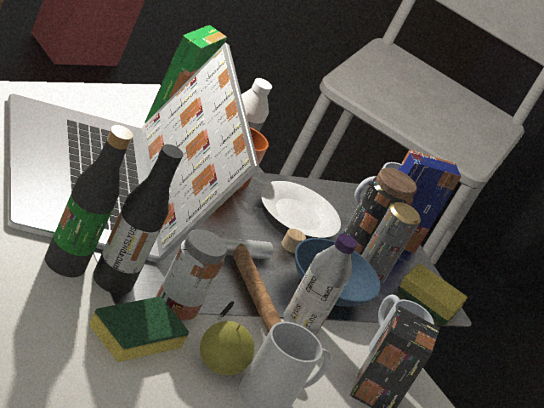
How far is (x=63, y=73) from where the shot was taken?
3.57 m

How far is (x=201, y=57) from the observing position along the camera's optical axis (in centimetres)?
221.7

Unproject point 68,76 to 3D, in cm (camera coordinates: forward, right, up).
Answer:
(357.0, -53.2, 33.2)

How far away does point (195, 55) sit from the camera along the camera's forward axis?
2.20 meters

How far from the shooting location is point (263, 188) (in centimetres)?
224.8

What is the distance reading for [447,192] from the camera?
2247mm

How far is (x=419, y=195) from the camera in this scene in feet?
7.36

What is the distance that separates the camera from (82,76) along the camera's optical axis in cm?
360.2

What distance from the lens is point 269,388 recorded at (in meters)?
1.80

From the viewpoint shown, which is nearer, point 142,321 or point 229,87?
point 142,321

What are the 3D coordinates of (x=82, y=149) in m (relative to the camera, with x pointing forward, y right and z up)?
(2.123, -0.295, 0.085)

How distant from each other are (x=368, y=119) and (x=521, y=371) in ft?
2.54

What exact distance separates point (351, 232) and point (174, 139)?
12.85 inches

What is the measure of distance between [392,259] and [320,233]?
132 millimetres

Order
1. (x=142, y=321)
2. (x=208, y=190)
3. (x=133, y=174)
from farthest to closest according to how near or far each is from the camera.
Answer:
(x=133, y=174), (x=208, y=190), (x=142, y=321)

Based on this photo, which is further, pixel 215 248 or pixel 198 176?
pixel 198 176

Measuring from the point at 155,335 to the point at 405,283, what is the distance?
53.2 cm

